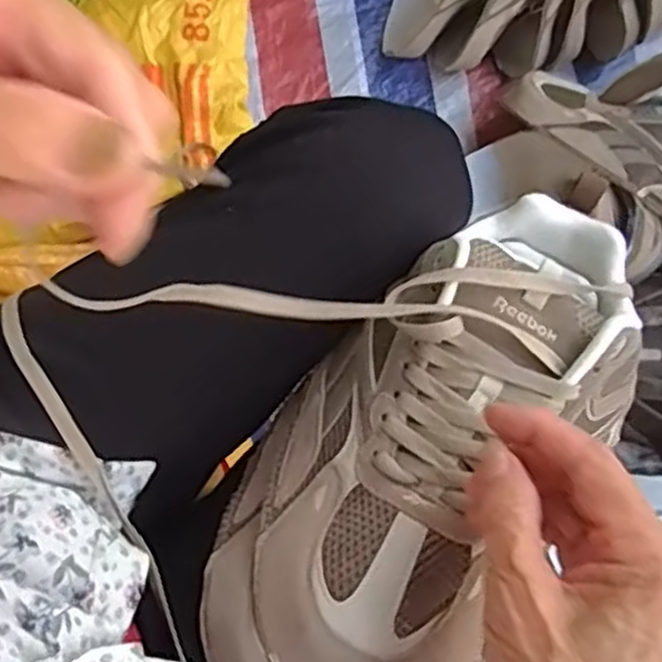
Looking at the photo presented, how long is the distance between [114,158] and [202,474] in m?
0.325

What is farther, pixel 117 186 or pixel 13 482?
pixel 13 482

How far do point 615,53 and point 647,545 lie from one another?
699mm

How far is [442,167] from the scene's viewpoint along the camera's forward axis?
400 millimetres

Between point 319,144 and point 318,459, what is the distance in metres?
0.161

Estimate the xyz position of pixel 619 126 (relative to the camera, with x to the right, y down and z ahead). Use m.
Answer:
(0.278, -0.198, 0.710)

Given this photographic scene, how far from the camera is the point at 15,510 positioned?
33.8 cm

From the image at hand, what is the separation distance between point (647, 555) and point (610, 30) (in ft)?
2.351

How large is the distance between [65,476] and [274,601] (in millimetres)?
122

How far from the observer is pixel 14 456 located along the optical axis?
37.0 cm

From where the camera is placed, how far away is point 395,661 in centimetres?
32.4

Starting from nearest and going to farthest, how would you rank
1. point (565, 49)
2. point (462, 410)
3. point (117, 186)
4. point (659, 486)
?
1. point (117, 186)
2. point (462, 410)
3. point (659, 486)
4. point (565, 49)

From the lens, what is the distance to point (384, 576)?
0.330 metres

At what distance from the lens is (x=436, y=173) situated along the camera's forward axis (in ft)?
1.299

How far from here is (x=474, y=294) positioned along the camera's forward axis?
35.6 cm

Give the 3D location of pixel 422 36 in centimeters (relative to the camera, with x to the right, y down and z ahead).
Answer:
(9.8, -31.4, 77.5)

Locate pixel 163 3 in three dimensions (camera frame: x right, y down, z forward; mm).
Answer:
(-180, -351, 774)

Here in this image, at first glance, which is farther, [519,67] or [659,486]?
[519,67]

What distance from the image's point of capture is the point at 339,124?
39.5 cm

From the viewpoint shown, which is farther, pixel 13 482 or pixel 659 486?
pixel 659 486

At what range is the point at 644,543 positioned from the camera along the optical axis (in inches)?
10.34

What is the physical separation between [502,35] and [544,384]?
0.584 m

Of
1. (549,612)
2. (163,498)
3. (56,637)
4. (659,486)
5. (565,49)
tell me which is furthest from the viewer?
(565,49)
